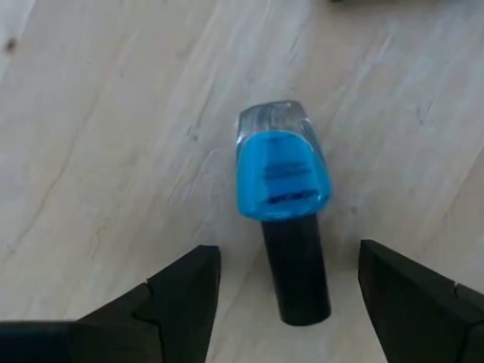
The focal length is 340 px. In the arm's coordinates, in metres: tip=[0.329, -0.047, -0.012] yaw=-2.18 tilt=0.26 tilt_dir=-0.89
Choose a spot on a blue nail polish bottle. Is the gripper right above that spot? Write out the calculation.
Blue nail polish bottle: at (281, 189)
Where the gripper would land: (286, 251)
Gap right in the image ≈ -0.005 m
Gap up in the image ≈ 0.022 m
Image right, in the arm's axes = (cos(yaw), sin(yaw)) = (cos(-2.18), sin(-2.18)) = (-0.572, -0.820)
Image up, in the arm's axes = (-sin(yaw), cos(yaw)) = (0.820, -0.572)
Move = gap right × image right + gap up × image up = -0.005 × (-0.572, -0.820) + 0.022 × (0.820, -0.572) = (0.021, -0.008) m
New position = tip + move = (0.329, -0.047) + (0.021, -0.008) = (0.350, -0.055) m
Length of the move = √(0.021² + (-0.008)²) = 0.022 m
Lined up (within 0.02 m)? 0.022 ≥ 0.02, so no
